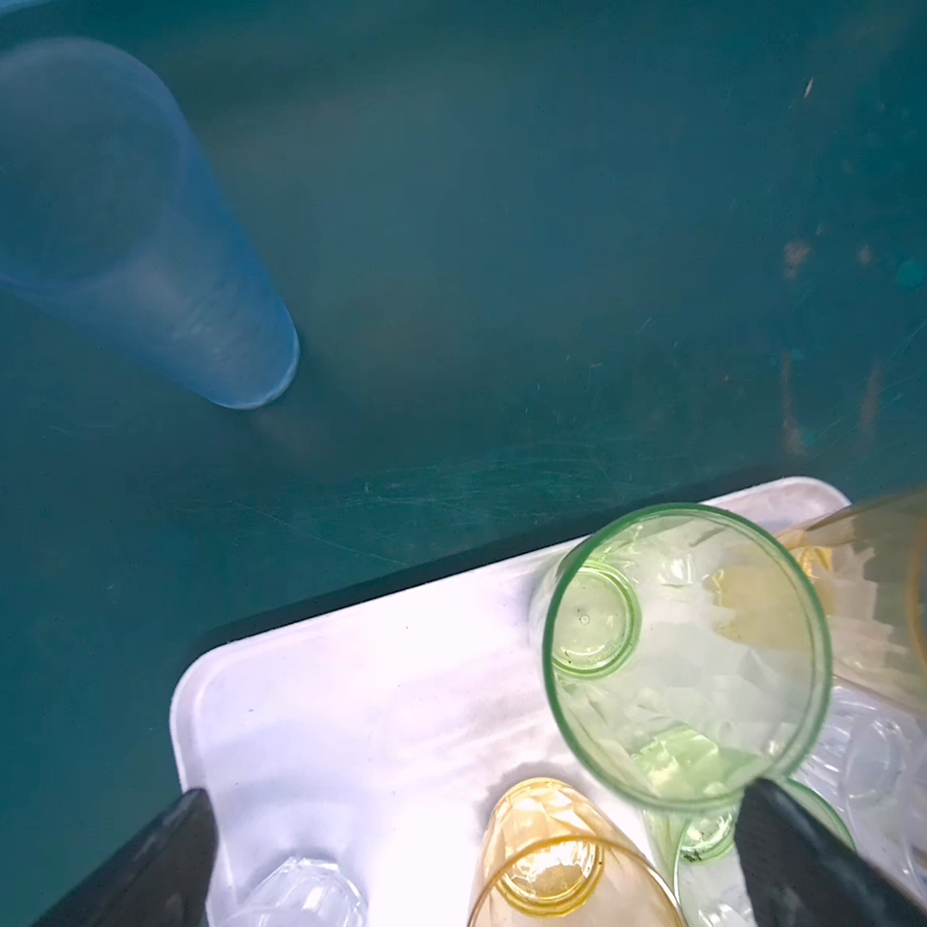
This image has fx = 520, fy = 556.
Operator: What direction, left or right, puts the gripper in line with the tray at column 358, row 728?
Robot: left
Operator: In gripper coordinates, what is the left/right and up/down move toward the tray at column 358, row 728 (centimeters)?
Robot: left: 5.9 centimeters / down: 13.5 centimeters
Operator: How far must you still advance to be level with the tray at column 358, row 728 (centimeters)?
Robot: 14.0 centimeters
